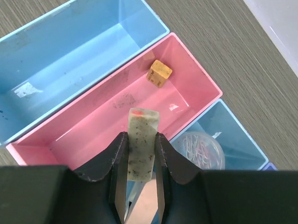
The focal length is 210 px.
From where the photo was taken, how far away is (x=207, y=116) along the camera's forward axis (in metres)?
0.222

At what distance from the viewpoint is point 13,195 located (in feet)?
0.102

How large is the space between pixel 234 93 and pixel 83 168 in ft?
0.796

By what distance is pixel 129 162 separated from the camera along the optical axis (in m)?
0.149

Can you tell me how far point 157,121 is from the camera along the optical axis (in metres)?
0.139

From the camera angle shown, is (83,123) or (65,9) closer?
(65,9)

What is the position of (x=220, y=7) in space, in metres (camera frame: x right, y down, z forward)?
(0.101, -0.148, 0.293)

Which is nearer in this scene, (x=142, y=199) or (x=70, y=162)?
(x=142, y=199)

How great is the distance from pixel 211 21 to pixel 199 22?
0.061 ft

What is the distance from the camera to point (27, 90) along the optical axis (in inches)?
8.76

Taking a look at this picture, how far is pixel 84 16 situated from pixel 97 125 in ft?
0.376

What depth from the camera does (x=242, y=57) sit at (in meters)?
0.286

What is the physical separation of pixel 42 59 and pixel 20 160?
11.5 cm

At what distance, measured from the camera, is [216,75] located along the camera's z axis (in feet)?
0.899

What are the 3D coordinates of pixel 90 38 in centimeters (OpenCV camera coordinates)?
(-6.9, -8.6, 24.3)

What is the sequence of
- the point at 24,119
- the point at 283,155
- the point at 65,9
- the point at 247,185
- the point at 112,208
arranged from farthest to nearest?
the point at 283,155, the point at 24,119, the point at 65,9, the point at 112,208, the point at 247,185

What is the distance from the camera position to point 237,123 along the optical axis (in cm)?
18.8

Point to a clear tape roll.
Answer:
(202,150)

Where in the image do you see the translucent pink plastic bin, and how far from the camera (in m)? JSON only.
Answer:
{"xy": [95, 124], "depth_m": 0.229}

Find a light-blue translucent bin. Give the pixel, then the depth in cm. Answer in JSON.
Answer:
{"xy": [66, 56], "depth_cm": 23.7}
